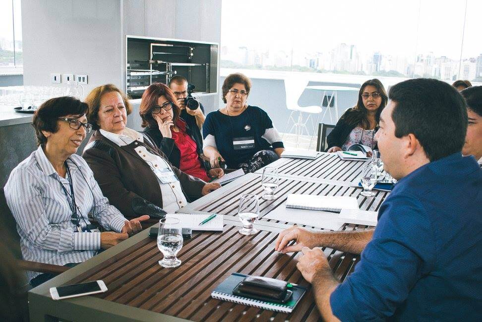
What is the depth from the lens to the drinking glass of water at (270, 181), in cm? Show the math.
Edges: (271, 167), (268, 200)
Actual size across the line of sight ~ 17.2 cm
Apparent size = sqrt((271 - 268)**2 + (200 - 167)**2) = 33 px
Focal length ~ 500 px
Distance from the camera = focal length * actual size / apparent size = 500 * 17.2 / 33 = 260.6 cm
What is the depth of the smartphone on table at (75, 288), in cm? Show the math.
Edges: (50, 294), (106, 285)
Actual size across the line of sight ~ 16.0 cm
Apparent size = sqrt((106 - 50)**2 + (294 - 285)**2) = 57 px
Distance from the camera = focal length * actual size / apparent size = 500 * 16.0 / 57 = 140.4 cm
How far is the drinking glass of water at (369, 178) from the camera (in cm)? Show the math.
Edges: (370, 164), (366, 196)
Actual size across the line of sight ~ 17.5 cm
Apparent size = sqrt((370 - 366)**2 + (196 - 164)**2) = 32 px
Distance from the camera = focal length * actual size / apparent size = 500 * 17.5 / 32 = 273.4 cm
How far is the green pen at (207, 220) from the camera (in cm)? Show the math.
Edges: (199, 225), (216, 214)
Actual size across the line of sight ~ 8.3 cm
Apparent size = sqrt((216 - 199)**2 + (225 - 214)**2) = 20 px
Distance from the camera = focal length * actual size / apparent size = 500 * 8.3 / 20 = 207.5 cm
